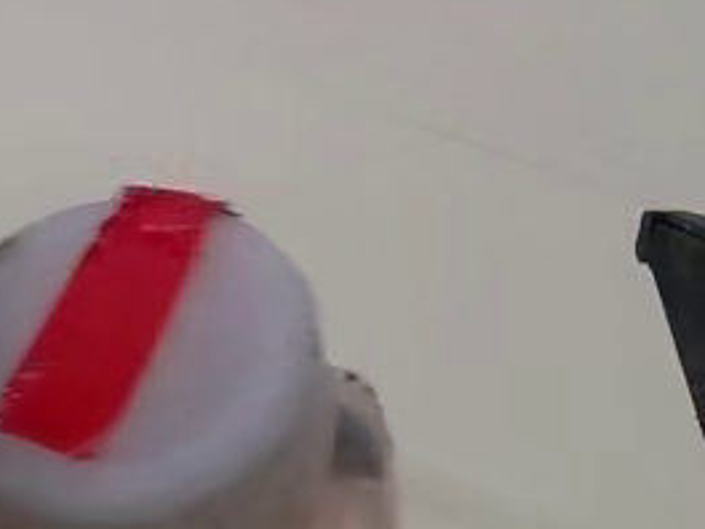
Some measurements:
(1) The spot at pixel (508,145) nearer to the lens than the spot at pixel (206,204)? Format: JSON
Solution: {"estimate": false}
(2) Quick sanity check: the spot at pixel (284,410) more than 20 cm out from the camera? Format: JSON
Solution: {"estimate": false}
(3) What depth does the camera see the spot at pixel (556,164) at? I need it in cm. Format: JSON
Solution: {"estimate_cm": 36.2}
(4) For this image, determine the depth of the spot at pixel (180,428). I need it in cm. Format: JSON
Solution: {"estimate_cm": 9.2}
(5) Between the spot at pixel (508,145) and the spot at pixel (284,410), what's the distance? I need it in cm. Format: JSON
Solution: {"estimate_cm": 28.4}
